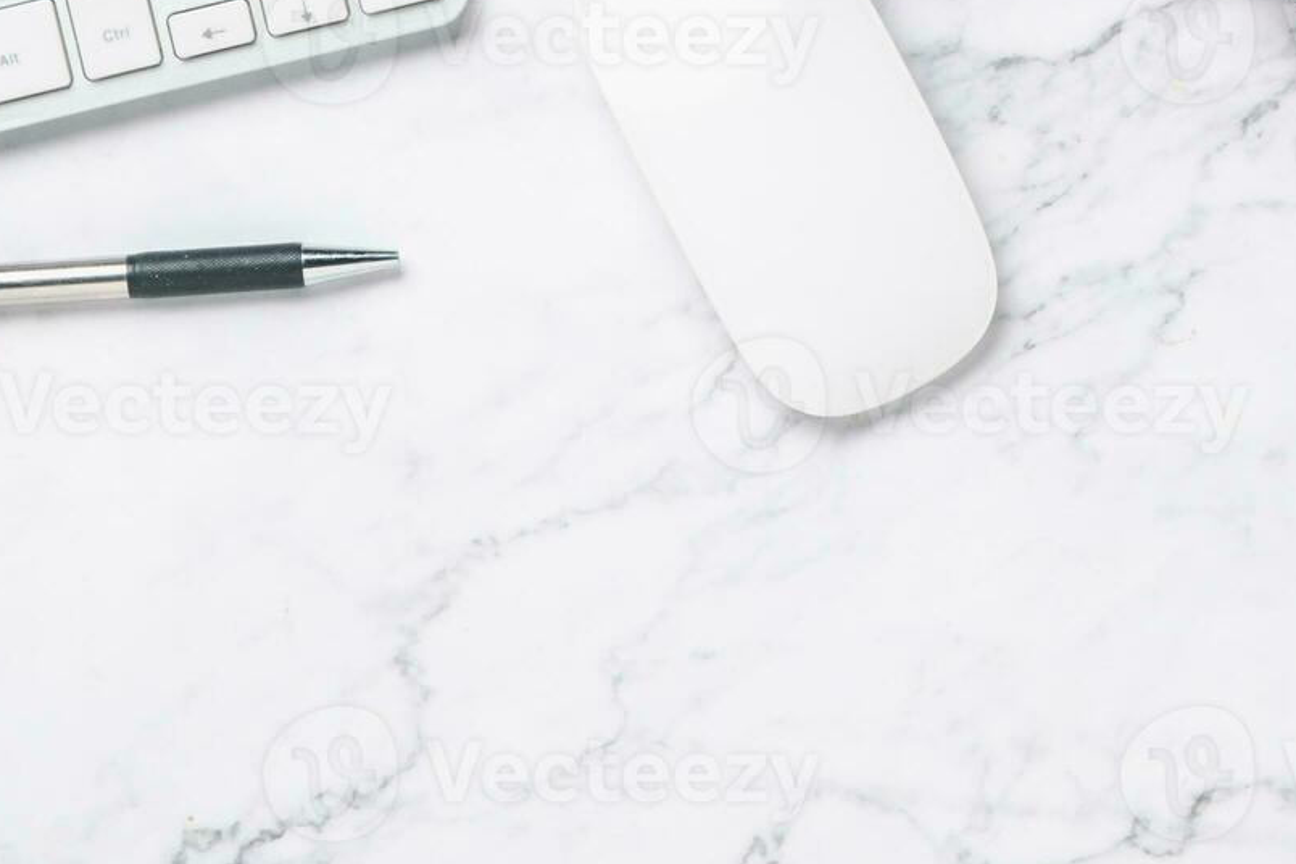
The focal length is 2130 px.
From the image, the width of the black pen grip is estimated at 9 millimeters.
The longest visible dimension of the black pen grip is 37 millimeters.
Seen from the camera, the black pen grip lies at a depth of 448 millimeters.
